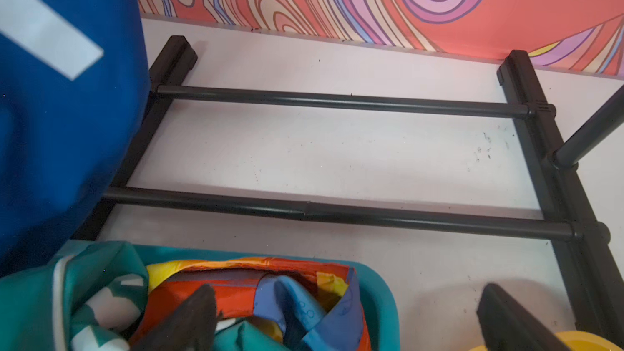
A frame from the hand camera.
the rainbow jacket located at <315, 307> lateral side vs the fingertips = Left.
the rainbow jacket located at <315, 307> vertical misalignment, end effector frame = Down 9 cm.
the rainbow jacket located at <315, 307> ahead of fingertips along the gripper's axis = 6 cm.
